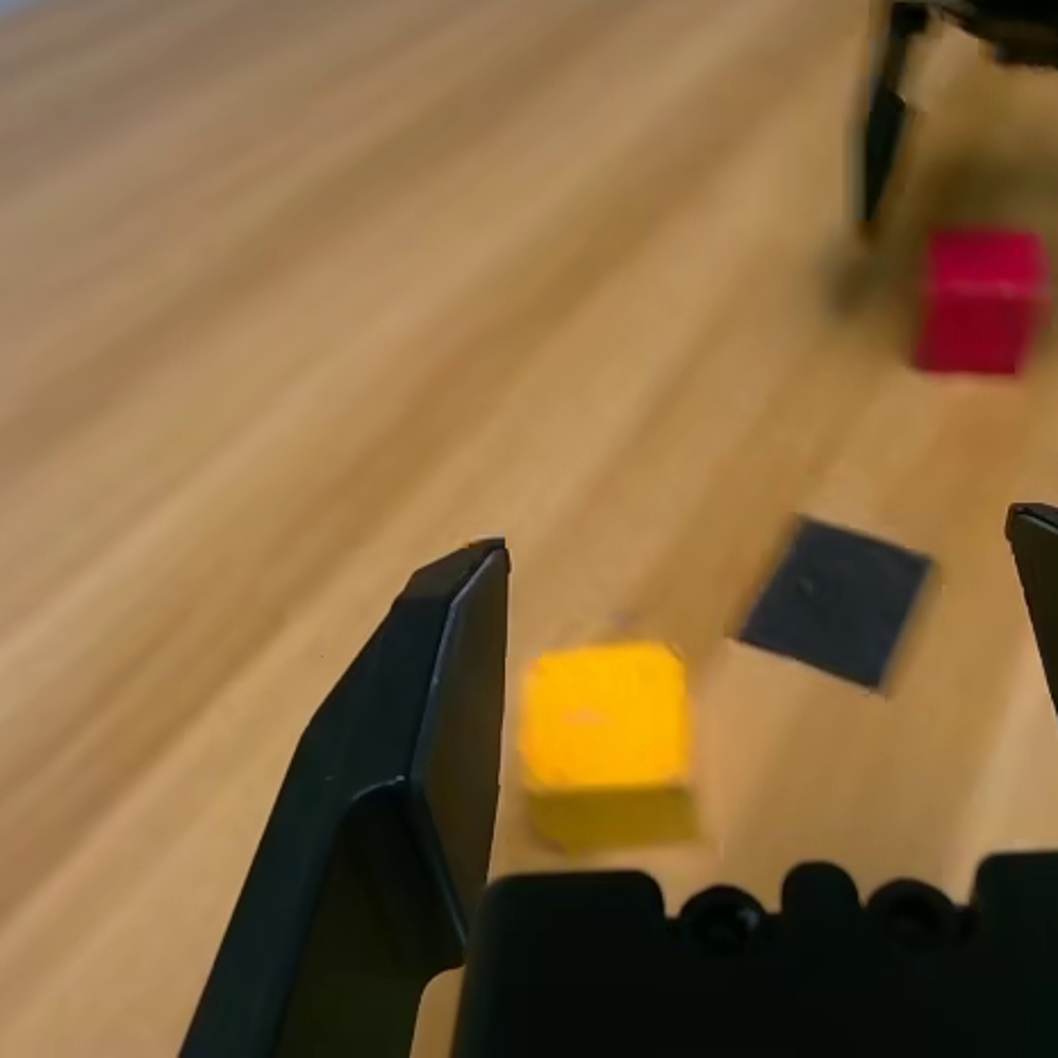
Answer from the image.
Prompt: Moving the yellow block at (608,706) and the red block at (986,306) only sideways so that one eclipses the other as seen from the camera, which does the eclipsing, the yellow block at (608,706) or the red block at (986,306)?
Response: The yellow block

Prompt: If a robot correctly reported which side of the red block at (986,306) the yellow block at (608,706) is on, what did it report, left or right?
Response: Left

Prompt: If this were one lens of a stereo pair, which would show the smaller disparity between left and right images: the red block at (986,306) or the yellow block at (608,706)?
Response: The red block

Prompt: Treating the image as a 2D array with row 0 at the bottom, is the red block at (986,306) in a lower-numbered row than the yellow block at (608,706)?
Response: No

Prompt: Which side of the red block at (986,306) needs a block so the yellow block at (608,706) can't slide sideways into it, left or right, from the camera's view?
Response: Left

